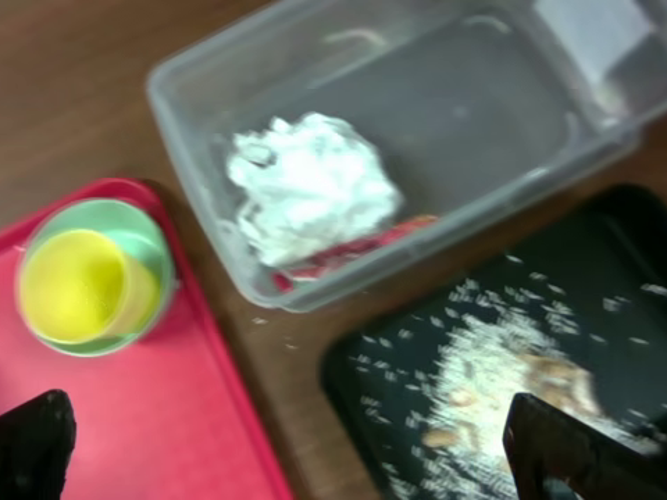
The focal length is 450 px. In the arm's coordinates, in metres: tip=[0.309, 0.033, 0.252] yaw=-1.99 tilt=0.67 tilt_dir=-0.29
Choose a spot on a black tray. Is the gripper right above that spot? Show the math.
Black tray: at (616, 249)
Going straight down, the gripper lands at: (325, 372)
Gap right in the picture ≈ 0.223 m
Gap up in the picture ≈ 0.092 m
Picture right, in the arm's axes = (cos(yaw), sin(yaw)) = (cos(-1.99), sin(-1.99)) = (-0.407, -0.913)
Picture up, in the arm's axes = (-sin(yaw), cos(yaw)) = (0.913, -0.407)
Move = gap right * picture right + gap up * picture up = 0.223 * (-0.407, -0.913) + 0.092 * (0.913, -0.407) = (-0.007, -0.241) m
Goal = tip + move = (0.309, 0.033) + (-0.007, -0.241) = (0.302, -0.208) m
Length of the move = sqrt((-0.007)^2 + (-0.241)^2) = 0.241 m
Lined up (within 0.02 m)? 0.241 >= 0.02, so no
